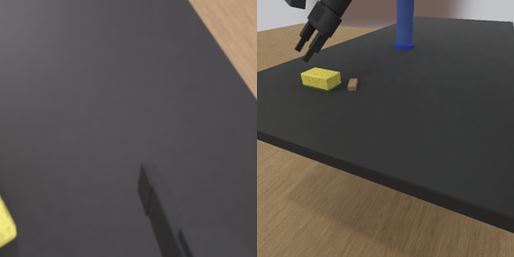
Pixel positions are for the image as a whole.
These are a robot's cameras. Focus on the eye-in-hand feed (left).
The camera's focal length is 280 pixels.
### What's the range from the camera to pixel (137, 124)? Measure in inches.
It's about 8.7 inches away.

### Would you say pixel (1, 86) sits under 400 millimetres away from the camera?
Yes.

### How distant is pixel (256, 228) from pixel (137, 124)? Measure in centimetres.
I get 12.3 centimetres.

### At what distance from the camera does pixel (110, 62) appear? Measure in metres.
0.224 metres, roughly.

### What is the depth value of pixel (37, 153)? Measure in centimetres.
Around 18.6 centimetres.

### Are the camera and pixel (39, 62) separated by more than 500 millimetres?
No.

